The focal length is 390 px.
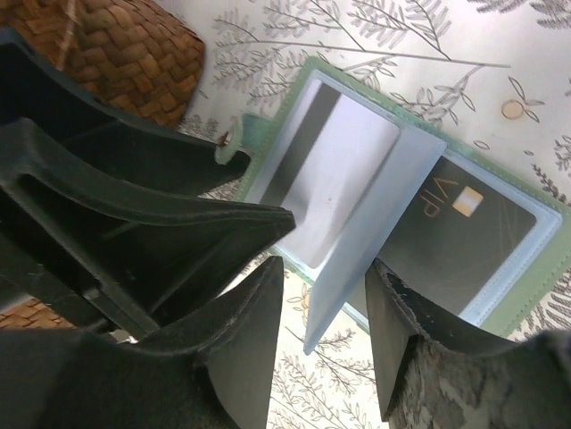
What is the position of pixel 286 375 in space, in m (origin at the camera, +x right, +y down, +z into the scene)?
(0.001, 0.096, 0.230)

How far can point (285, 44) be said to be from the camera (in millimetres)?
215

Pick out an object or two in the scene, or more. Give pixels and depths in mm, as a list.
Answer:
- dark credit card (470, 232): 165 mm

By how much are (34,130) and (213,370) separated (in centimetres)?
8.8

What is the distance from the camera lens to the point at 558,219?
0.15 metres

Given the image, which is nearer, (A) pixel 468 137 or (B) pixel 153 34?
(A) pixel 468 137

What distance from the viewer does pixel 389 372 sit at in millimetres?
90

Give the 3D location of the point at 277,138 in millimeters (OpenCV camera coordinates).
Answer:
(-4, -43, 221)

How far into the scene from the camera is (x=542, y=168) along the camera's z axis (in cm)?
15.2

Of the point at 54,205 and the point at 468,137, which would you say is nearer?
the point at 54,205

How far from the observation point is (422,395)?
0.196ft

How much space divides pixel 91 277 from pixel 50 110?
0.07m

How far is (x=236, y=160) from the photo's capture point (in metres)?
0.23

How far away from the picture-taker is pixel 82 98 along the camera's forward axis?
0.17m

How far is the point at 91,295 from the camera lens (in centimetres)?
13.7

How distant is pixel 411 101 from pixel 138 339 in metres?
0.16

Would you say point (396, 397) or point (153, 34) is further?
point (153, 34)

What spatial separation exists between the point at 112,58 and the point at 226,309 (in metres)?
0.16
